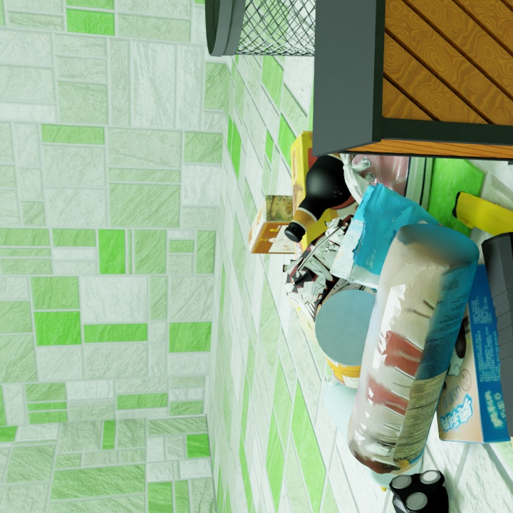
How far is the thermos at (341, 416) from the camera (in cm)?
81.0
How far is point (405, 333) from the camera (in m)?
0.534
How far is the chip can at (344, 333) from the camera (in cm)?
72.9
